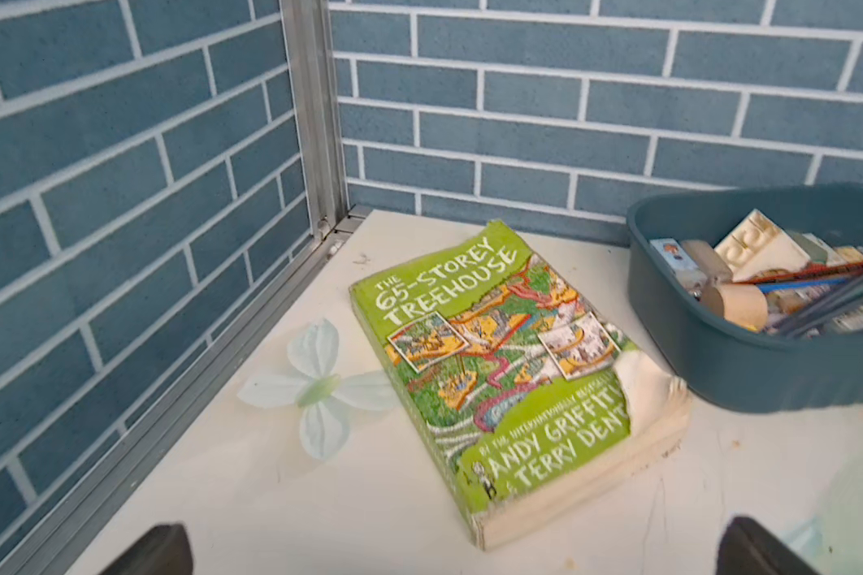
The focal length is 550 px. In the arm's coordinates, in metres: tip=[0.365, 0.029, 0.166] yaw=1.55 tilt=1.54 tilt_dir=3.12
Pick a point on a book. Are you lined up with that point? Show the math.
Book: pixel (512, 374)
Spot straight below the gripper: below the image
Gap right in the image ≈ 0.039 m
Gap up in the image ≈ 0.176 m
Image right, in the arm's axes = (cos(yaw), sin(yaw)) = (cos(1.55), sin(1.55)) = (0.021, 1.000)
Image up, in the arm's axes = (-sin(yaw), cos(yaw)) = (-1.000, 0.021)
Move = gap right · image right + gap up · image up = 0.039 · (0.021, 1.000) + 0.176 · (-1.000, 0.021) = (-0.175, 0.043) m
Target = tip + move = (0.365, 0.029) + (-0.175, 0.043) = (0.190, 0.072) m
Distance to move = √((-0.175)² + 0.043²) = 0.180 m
Lined up (within 0.02 m)? 0.180 ≥ 0.02, so no
